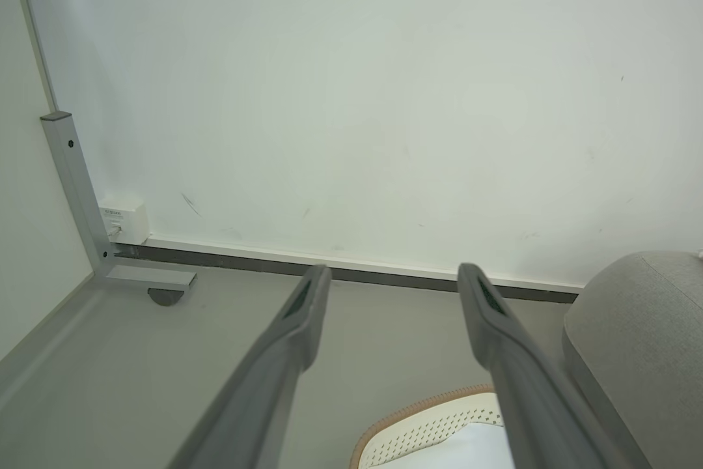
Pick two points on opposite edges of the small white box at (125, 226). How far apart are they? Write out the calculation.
Physical span ≈ 10.4 cm
Opposite edges: (122, 198), (128, 244)
Span in pixels = √((128 - 122)² + (244 - 198)²) = 46 px
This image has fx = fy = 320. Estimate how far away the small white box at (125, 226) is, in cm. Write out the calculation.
Distance from the camera = focal length · physical span / span in pixels = 320 · 10.4 / 46 = 72.3 cm
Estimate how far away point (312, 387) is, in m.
0.590
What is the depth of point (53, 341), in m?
0.552
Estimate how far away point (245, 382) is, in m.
0.067
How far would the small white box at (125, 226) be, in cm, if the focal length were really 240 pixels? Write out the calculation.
Distance from the camera = focal length · physical span / span in pixels = 240 · 10.4 / 46 = 54.3 cm
